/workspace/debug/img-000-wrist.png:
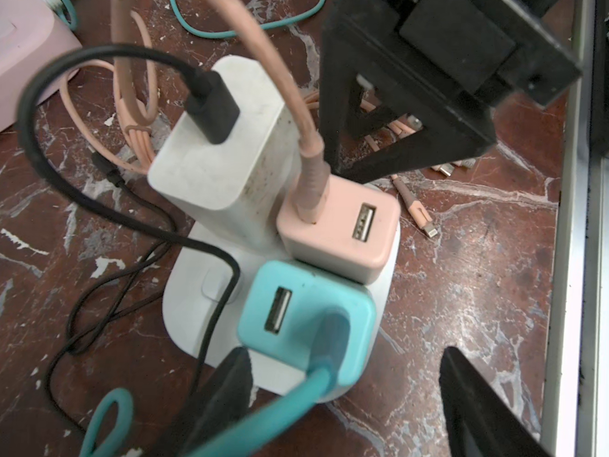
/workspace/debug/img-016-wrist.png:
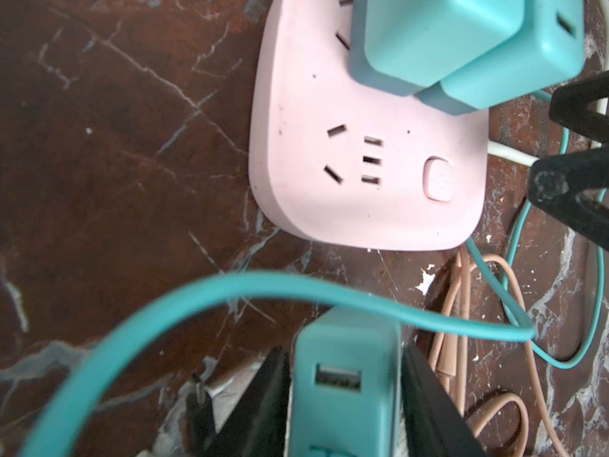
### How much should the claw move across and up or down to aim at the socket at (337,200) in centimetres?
0.2 to the left, 4.0 up

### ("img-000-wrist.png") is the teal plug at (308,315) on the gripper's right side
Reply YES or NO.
NO

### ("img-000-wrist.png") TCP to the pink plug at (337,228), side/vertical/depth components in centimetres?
0.2 to the left, 3.0 up, 2.6 forward

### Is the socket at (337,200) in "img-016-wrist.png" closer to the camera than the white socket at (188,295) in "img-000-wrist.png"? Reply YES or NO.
YES

